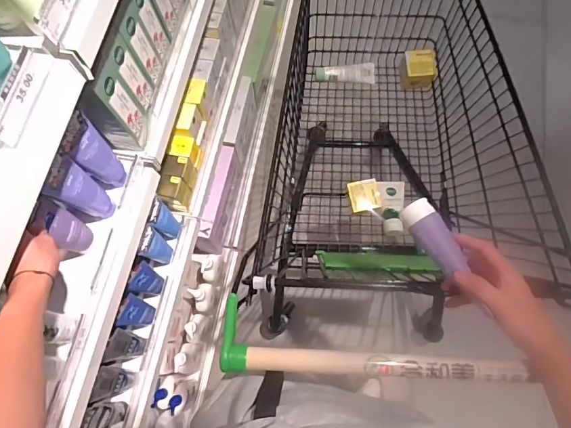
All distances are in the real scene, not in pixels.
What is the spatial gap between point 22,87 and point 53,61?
4.9 cm

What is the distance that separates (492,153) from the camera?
82.0cm

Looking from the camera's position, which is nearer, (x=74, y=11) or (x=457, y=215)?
(x=74, y=11)

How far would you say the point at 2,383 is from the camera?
353mm

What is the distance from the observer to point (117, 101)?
610mm

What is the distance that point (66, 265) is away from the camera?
25.67 inches

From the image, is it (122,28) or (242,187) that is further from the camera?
(242,187)

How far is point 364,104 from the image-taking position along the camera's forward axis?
1.098 m

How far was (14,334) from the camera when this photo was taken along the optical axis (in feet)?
1.299

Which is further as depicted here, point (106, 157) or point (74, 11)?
point (106, 157)

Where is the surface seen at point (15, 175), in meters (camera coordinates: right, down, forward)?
(-0.282, -0.040, 0.426)

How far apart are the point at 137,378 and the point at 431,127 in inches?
36.42

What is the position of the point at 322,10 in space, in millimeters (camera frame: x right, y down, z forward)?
(92, -498, 996)

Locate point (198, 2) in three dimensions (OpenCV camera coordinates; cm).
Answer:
(-17.3, -42.0, 80.9)

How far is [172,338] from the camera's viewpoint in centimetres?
109.0

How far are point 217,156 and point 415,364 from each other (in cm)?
78.7

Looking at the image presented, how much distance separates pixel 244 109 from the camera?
1.206 m

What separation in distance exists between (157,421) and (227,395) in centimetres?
59.2

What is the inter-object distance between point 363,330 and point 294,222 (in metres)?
0.460

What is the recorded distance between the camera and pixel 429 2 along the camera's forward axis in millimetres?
962

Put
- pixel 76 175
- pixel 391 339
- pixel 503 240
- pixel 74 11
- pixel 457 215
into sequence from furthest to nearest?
pixel 391 339 → pixel 457 215 → pixel 503 240 → pixel 76 175 → pixel 74 11

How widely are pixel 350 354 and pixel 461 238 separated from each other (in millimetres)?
205

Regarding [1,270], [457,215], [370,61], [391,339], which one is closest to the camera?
[1,270]
